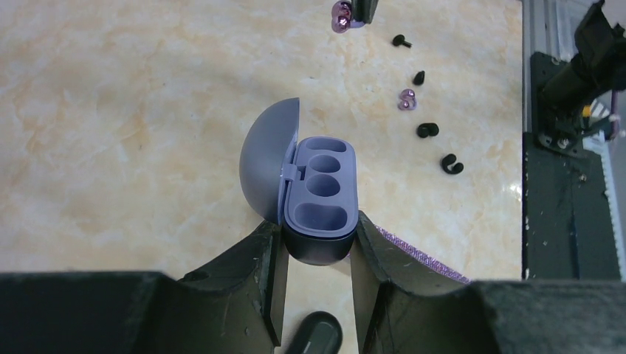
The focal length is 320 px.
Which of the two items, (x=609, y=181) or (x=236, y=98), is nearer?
(x=236, y=98)

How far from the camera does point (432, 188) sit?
1.245 feet

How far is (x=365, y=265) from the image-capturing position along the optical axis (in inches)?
3.87

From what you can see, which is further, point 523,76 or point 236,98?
point 523,76

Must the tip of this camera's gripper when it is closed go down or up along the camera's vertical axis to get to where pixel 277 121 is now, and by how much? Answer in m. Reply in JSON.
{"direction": "up", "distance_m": 0.043}

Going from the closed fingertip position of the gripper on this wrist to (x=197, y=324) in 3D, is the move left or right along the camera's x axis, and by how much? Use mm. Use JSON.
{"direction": "left", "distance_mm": 19}

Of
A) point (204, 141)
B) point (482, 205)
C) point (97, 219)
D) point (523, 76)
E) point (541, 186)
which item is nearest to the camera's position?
point (97, 219)

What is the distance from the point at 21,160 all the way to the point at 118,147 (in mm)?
84

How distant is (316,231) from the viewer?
0.374 feet

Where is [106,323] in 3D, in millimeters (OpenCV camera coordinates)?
(-21, 15, 32)

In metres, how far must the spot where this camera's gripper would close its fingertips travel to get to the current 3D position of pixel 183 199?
0.216

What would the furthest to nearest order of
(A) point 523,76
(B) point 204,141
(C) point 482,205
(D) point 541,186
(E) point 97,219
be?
(A) point 523,76, (D) point 541,186, (C) point 482,205, (B) point 204,141, (E) point 97,219

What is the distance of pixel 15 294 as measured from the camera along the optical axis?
0.033 m

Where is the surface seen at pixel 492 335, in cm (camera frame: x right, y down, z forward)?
(2.0, 1.8, 3.5)

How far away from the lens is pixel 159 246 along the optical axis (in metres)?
0.295

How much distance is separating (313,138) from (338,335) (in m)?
0.199

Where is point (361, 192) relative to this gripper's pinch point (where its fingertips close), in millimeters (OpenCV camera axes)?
(48, -2, 210)

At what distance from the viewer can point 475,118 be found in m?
0.444

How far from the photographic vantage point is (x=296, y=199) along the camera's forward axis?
12.2cm

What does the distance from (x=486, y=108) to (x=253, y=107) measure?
1.074 ft

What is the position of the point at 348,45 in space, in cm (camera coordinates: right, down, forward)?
(4.4, -19.1, 46.1)

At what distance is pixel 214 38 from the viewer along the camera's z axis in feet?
1.374

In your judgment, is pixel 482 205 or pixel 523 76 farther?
pixel 523 76

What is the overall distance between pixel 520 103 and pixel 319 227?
0.481 metres

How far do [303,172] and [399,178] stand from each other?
26.4cm

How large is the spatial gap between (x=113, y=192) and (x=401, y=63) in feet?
1.313

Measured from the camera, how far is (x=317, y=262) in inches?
4.79
